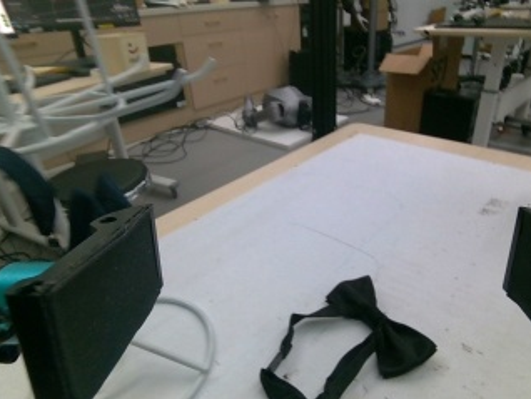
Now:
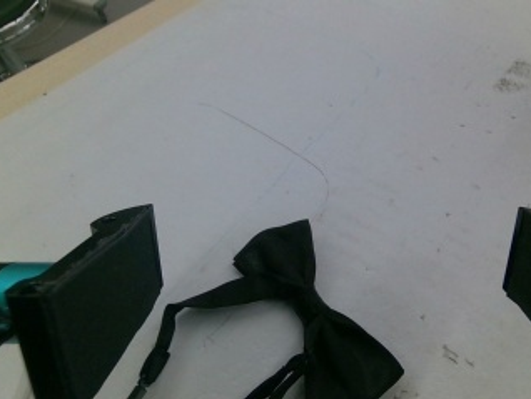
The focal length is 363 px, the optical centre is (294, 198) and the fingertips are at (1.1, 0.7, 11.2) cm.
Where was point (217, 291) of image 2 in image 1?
[317, 312]
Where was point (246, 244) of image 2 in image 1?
[332, 289]
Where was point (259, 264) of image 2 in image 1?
[342, 297]
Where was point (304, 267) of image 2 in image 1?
[370, 297]
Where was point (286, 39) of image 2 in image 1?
[341, 190]
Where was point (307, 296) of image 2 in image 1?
[373, 310]
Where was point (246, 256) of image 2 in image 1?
[333, 294]
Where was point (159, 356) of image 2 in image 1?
[287, 344]
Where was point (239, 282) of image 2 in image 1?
[330, 307]
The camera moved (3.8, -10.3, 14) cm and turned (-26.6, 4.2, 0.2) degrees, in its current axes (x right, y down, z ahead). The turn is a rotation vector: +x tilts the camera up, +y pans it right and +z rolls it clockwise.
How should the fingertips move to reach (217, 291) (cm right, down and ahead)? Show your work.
Match in image 1: (317, 312)
Lens distortion: small
With the camera's turn undone = (317, 312) rotated by (26.6, -4.2, -0.2) degrees = (290, 139)
Shift in y = 139 − 291 = -152 px
Pixels from centre = 139 − 198 = -59 px
Depth = (focal length × move down − pixels from centre × move ahead) ÷ shift = (363 × (-10.3) − (-59) × 14) ÷ (-152) = (-3738.9 − (-826)) ÷ (-152) = -2912.9 ÷ (-152) = 19.2 cm
Right of the camera = (x − centre x) × depth ÷ focal length = (217 − 294) × 19.2 ÷ 363 = -4.1 cm
Down from the camera = (y − centre y) × depth ÷ focal length = (291 − 198) × 19.2 ÷ 363 = 4.9 cm
From the fingertips = (right, down, depth) − fingertips = (-4.1, 4.9, 19.2) − (1.1, 0.7, 11.2) = (-5.2, 4.2, 8.0) cm
Between the fingers? no
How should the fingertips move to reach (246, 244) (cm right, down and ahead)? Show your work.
Match in image 1: (332, 289)
Lens distortion: small
With the camera's turn undone = (332, 289) rotated by (26.6, -4.2, -0.2) degrees = (305, 117)
Shift in y = 117 − 244 = -127 px
Pixels from centre = 117 − 198 = -81 px
Depth = (focal length × move down − pixels from centre × move ahead) ÷ shift = (363 × (-10.3) − (-81) × 14) ÷ (-127) = (-3738.9 − (-1134)) ÷ (-127) = -2604.9 ÷ (-127) = 20.5 cm
Right of the camera = (x − centre x) × depth ÷ focal length = (246 − 294) × 20.5 ÷ 363 = -2.7 cm
Down from the camera = (y − centre y) × depth ÷ focal length = (244 − 198) × 20.5 ÷ 363 = 2.6 cm
From the fingertips = (right, down, depth) − fingertips = (-2.7, 2.6, 20.5) − (1.1, 0.7, 11.2) = (-3.8, 1.9, 9.3) cm
Between the fingers? no
